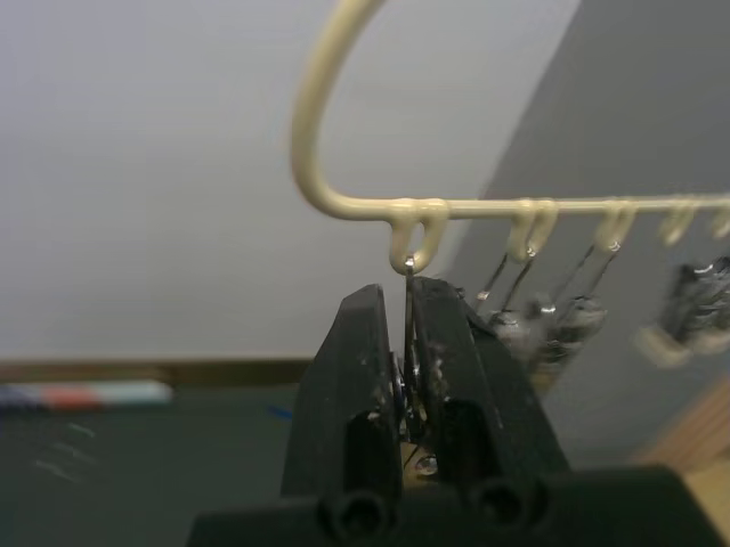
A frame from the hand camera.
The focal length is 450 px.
How far into the scene is pixel <345, 441>, counting from the camera?
[a] 12.7 centimetres [b] 6.2 centimetres
=> b
How much farther than pixel <321, 402> is pixel <493, 174> from the camera?
[a] 45.3 centimetres [b] 96.6 centimetres
=> b
what depth is pixel <549, 438> at
[a] 6.2 centimetres [b] 1.4 centimetres [c] 3.0 centimetres [d] 0.7 centimetres
=> a
Report the depth value at pixel <39, 407>.
[a] 178.7 centimetres [b] 379.1 centimetres [c] 84.2 centimetres
=> c
Estimate the distance from the camera to pixel <375, 305>.
[a] 9.3 centimetres [b] 4.4 centimetres [c] 19.7 centimetres
=> a
What distance is there between pixel <39, 407> and pixel <493, 174>?
[a] 15.8 centimetres [b] 55.7 centimetres [c] 29.7 centimetres [d] 104.6 centimetres
=> d
How far away does pixel <505, 359> sit from the point where this was shot?
[a] 7.3 centimetres [b] 11.7 centimetres
=> a
